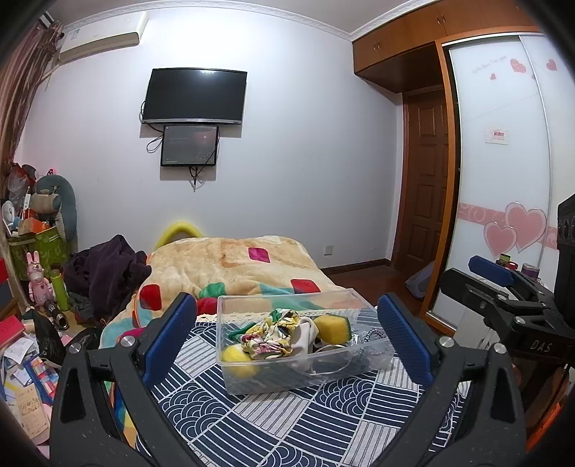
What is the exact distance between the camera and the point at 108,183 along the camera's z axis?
116.8 cm

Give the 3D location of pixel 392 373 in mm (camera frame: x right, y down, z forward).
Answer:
(167, 224, 271)

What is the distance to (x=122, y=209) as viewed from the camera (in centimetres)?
126.2

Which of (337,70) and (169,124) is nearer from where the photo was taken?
(169,124)

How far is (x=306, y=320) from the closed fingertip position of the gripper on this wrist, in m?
0.172

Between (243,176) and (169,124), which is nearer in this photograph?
(169,124)

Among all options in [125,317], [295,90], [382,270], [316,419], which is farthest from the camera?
[382,270]

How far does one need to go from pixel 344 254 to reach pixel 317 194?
0.693 meters

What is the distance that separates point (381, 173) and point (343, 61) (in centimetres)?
123.5

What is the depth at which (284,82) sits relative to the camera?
1.506 m

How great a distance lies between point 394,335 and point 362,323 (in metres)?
0.310

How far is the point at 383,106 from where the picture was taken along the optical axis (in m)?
1.946

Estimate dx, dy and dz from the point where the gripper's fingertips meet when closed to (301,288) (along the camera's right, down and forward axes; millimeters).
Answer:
(45, 150, 580)

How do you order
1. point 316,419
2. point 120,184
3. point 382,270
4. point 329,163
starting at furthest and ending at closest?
1. point 382,270
2. point 329,163
3. point 120,184
4. point 316,419

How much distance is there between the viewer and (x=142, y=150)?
123.1cm

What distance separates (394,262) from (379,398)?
235.1cm

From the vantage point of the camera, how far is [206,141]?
134.7 cm

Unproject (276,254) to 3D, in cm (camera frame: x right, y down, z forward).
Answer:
(-4.8, 9.2, 93.2)

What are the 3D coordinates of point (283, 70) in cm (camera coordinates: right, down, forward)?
(-4.1, -133.5, 147.1)

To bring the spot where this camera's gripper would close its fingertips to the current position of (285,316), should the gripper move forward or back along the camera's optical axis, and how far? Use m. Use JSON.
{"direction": "forward", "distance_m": 0.134}

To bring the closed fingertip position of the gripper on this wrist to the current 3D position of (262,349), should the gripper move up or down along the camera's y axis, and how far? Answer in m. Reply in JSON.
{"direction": "down", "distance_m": 0.098}

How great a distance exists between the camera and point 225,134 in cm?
144.9

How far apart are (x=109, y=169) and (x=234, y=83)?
3.625 feet

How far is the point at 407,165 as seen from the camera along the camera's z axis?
6.741 feet

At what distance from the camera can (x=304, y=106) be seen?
162.4cm

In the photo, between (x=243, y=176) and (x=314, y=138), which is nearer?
(x=243, y=176)

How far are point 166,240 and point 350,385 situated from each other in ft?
5.033
